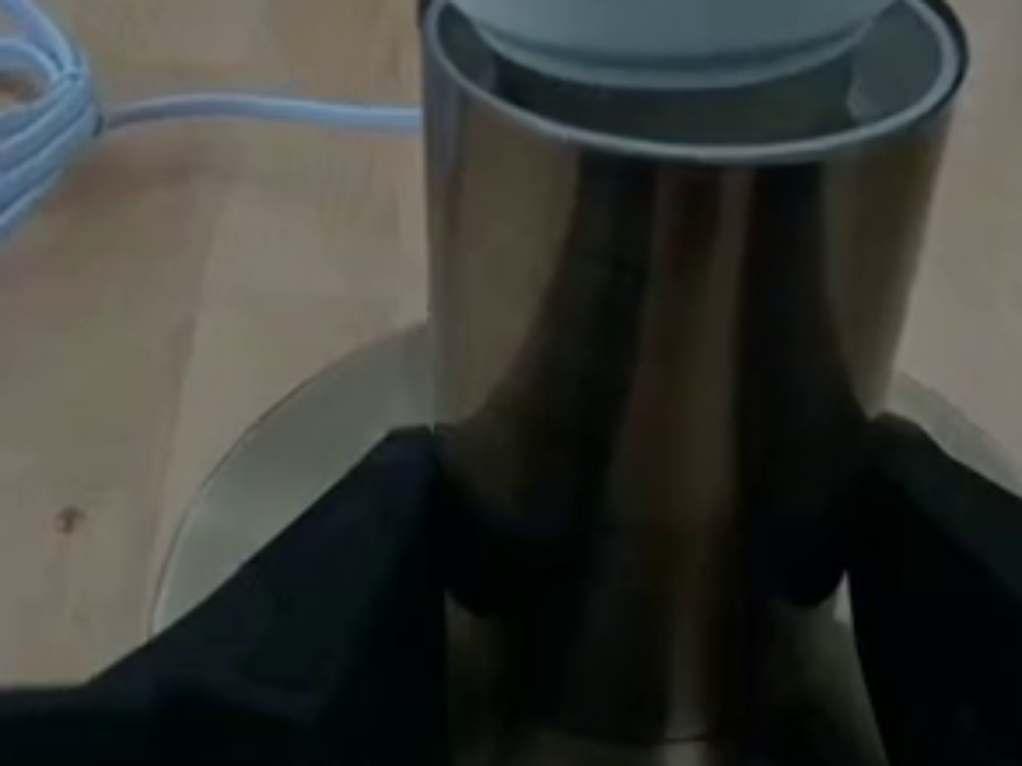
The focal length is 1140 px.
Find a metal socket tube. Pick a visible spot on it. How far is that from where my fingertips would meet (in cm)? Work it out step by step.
Where the fingertips would meet: pixel (651, 477), depth ≈ 11.0 cm
Metal socket tube: pixel (673, 232), depth ≈ 7.2 cm
Ahead = object depth - fingertip depth = 7.2 - 11.0 = -3.8 cm
Right of the fingertips ≈ -0.2 cm
Down from the fingertips ≈ -2.2 cm
Straight-line distance = sqrt(ahead^2 + right^2 + down^2) = sqrt((-3.8)^2 + (-0.2)^2 + (-2.2)^2) = 4.4 cm
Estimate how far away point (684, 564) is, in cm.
8.6
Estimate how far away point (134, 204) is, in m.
0.270
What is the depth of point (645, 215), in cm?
7.1
